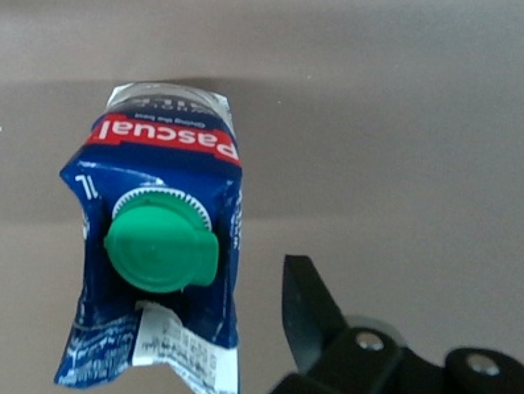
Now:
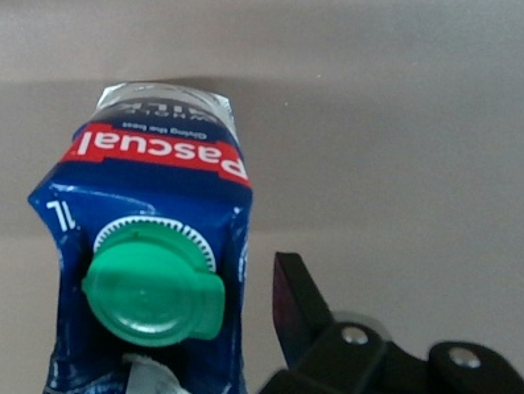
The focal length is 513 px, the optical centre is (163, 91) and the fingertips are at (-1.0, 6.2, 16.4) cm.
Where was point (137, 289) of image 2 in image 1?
[149, 245]
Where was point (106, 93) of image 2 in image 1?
[115, 92]
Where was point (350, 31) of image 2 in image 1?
[337, 36]
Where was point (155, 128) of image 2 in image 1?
[162, 119]
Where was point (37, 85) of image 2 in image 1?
[53, 85]
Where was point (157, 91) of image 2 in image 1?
[163, 89]
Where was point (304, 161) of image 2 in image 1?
[296, 155]
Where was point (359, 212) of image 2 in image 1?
[347, 202]
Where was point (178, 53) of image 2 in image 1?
[181, 56]
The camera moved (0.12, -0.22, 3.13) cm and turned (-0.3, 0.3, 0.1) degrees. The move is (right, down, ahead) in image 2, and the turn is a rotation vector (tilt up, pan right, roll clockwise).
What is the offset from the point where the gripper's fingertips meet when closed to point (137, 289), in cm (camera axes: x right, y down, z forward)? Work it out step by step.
Same point in image 1: (149, 245)
Lens distortion: small
Without the rotation = (149, 245) rotated by (0.3, -0.3, -0.1) degrees = (147, 242)
Parallax in y = 242 − 289 = -47 px
Pixels from centre = 242 − 91 = 151 px
Depth = (focal length × move down − pixels from centre × move ahead) ÷ parallax = (513 × (-0.22) − 151 × 3.13) ÷ (-47) = (-112.86 − 472.63) ÷ (-47) = -585.49 ÷ (-47) = 12.5 cm
Right of the camera = (x − centre x) × depth ÷ focal length = (137 − 163) × 12.5 ÷ 513 = -0.6 cm
Down from the camera = (y − centre y) × depth ÷ focal length = (289 − 91) × 12.5 ÷ 513 = 4.8 cm
From the fingertips = (right, down, depth) − fingertips = (-0.6, 4.8, 12.5) − (-1.0, 6.2, 16.4) = (0.4, -1.4, -3.9) cm
Between the fingers? maybe
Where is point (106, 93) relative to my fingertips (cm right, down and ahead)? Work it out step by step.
Same point in image 1: (115, 92)
Lens distortion: small
Without the rotation = (115, 92) rotated by (0.3, -0.3, -0.1) degrees = (112, 89)
Parallax in x = 112 − 106 = 6 px, too small to triangulate
Depth by eye ≈ 29.7 cm
Right of the camera = (x − centre x) × depth ÷ focal length = (106 − 163) × 29.7 ÷ 513 = -3.3 cm
Down from the camera = (y − centre y) × depth ÷ focal length = (93 − 91) × 29.7 ÷ 513 = 0.1 cm
From the fingertips = (right, down, depth) − fingertips = (-3.3, 0.1, 29.7) − (-1.0, 6.2, 16.4) = (-2.3, -6.1, 13.3) cm
Between the fingers? no
